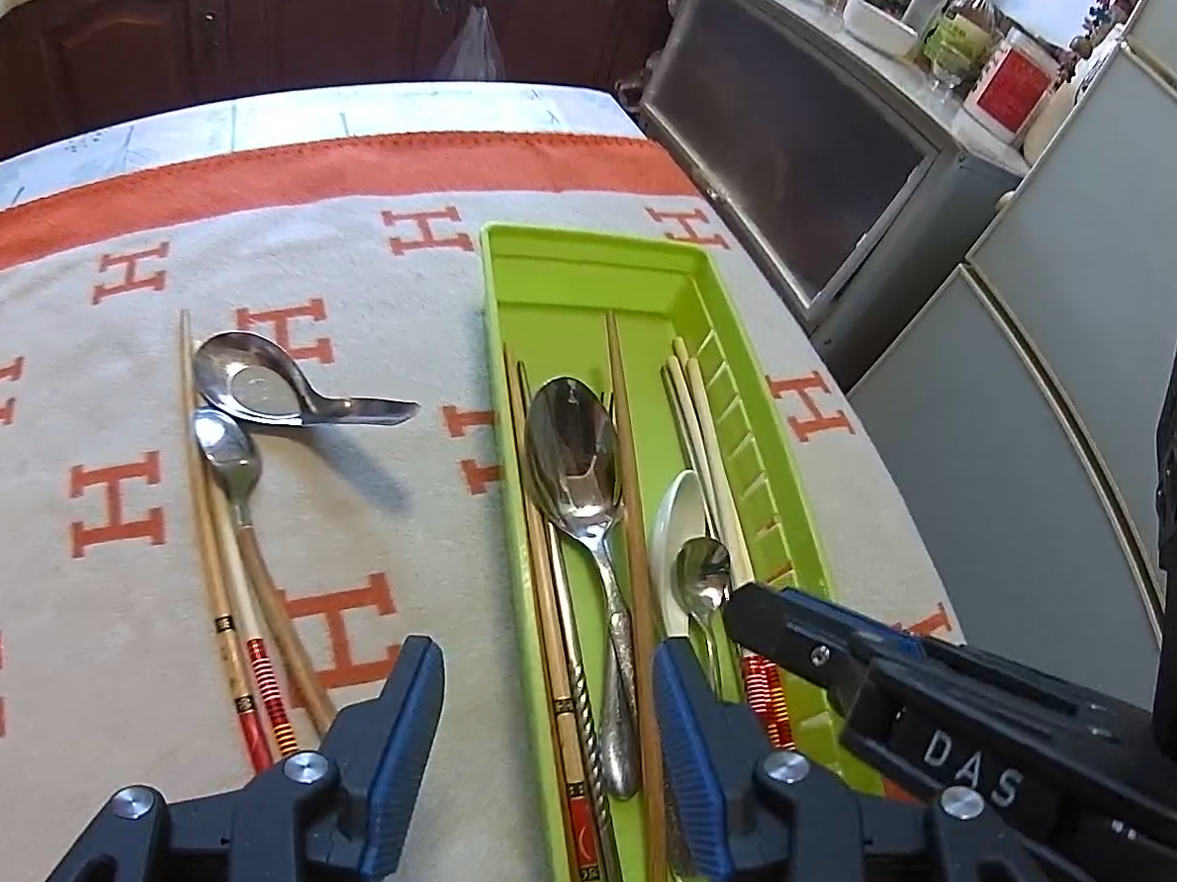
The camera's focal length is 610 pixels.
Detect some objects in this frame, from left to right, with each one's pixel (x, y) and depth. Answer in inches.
- wooden chopstick: [217, 592], 7.7 in
- metal spoon: [231, 454], 8.7 in
- metal spoon: [247, 377], 9.7 in
- clear plastic bag: [474, 54], 31.1 in
- metal spoon: [571, 438], 9.2 in
- white bowl: [875, 28], 21.2 in

